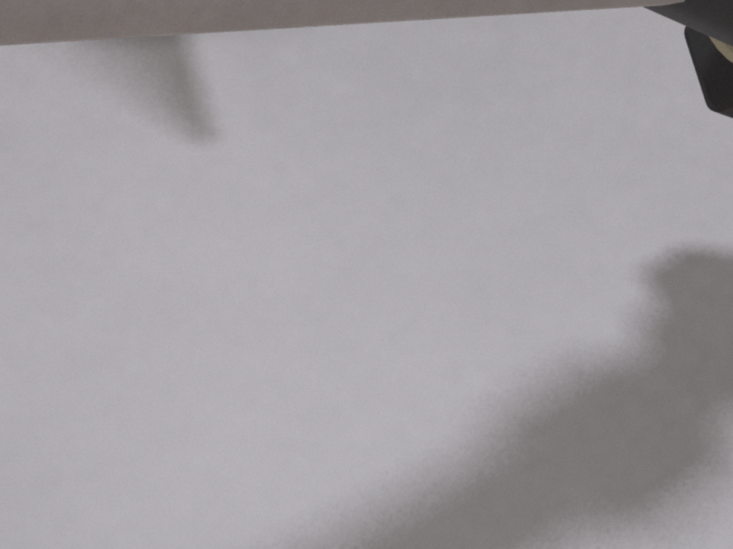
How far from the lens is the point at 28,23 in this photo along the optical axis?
234 mm

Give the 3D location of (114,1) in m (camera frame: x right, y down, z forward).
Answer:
(-0.047, -0.051, 0.240)

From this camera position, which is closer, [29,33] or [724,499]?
[29,33]

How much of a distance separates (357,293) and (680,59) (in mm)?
308

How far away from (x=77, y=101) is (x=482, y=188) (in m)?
0.24

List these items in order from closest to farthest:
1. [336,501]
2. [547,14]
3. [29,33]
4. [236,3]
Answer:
[29,33] < [236,3] < [336,501] < [547,14]

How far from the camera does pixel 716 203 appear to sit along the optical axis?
662 millimetres

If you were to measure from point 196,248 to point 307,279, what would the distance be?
0.192 feet

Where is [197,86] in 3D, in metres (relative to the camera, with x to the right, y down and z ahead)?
(-0.098, -0.109, 0.747)

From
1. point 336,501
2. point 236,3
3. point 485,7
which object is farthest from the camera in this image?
point 336,501

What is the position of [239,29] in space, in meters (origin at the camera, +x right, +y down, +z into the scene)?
(-0.027, -0.052, 0.275)

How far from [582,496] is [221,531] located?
0.455 feet

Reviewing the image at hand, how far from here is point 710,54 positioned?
19.87 inches

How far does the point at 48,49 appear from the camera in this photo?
779 mm

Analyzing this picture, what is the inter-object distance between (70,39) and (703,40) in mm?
323

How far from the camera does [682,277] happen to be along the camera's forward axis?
61.1 centimetres

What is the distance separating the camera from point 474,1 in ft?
1.00

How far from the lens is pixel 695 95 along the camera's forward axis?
0.75 metres

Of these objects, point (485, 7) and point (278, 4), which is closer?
point (278, 4)

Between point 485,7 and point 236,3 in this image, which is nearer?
point 236,3

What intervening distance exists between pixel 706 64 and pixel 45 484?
304 millimetres

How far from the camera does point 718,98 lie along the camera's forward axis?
502mm

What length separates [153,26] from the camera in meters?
0.25
